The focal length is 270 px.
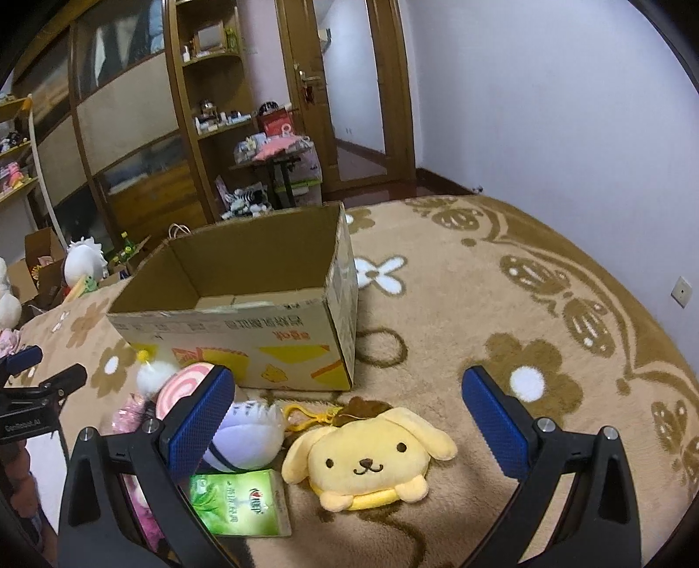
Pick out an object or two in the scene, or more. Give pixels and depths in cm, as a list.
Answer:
- yellow dog plush [367,459]: 14.3 cm
- white wall [546,109]: 75.3 cm
- green tissue pack [238,503]: 13.3 cm

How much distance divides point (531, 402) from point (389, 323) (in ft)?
0.541

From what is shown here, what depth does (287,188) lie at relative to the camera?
1.339 meters

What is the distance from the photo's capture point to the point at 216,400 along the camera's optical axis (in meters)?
0.086

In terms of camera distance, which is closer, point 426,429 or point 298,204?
point 426,429

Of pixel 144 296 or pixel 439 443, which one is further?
pixel 144 296

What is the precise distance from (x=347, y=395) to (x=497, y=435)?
0.556 ft

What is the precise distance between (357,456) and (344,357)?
76mm

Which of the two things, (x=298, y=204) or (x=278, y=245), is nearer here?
(x=278, y=245)

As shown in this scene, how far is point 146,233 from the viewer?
1293 mm

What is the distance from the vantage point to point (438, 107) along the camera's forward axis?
1536 millimetres

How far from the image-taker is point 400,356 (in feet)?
0.801

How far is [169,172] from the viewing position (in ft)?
3.822

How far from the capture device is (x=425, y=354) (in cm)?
24.3

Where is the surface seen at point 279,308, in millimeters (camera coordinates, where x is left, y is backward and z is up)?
(43, -162, -12)

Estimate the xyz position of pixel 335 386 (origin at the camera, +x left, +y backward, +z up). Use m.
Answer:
(0.012, -0.224, -0.084)

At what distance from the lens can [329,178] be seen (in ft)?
6.439

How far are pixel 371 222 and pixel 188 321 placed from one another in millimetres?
367
